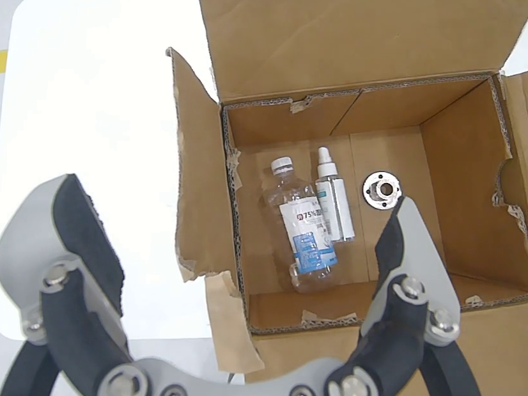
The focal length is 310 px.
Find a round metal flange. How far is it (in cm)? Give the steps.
Position in the image: (381, 187)
Opposite edges: (362, 190), (401, 190)
Size in the image = 401 − 362 = 39 px
Actual size ≈ 5.5 cm
Depth = focal length × actual size ÷ size in the image = 310 × 5.5 ÷ 39 = 43.7 cm
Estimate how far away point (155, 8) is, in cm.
51.7
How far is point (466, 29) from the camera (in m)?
0.275
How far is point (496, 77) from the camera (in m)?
0.315
